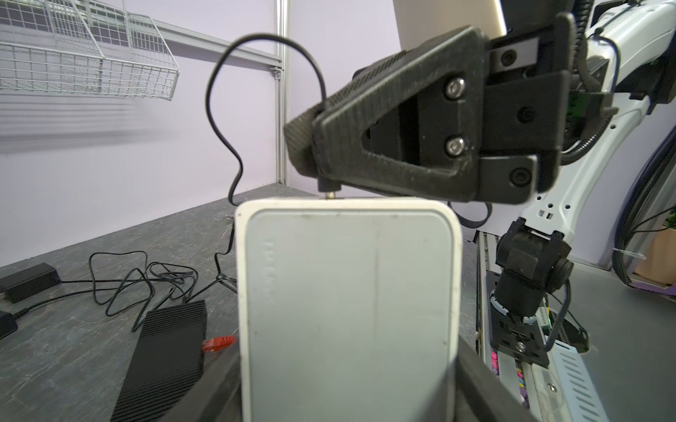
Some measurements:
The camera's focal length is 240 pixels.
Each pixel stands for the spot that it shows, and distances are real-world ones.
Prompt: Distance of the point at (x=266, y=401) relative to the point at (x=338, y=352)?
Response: ~0.025 m

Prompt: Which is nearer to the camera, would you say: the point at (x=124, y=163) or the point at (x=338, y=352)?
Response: the point at (x=338, y=352)

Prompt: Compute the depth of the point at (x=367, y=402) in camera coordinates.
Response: ~0.070 m

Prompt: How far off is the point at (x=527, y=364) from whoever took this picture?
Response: ~0.327 m

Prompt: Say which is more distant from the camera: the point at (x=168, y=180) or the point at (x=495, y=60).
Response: the point at (x=168, y=180)

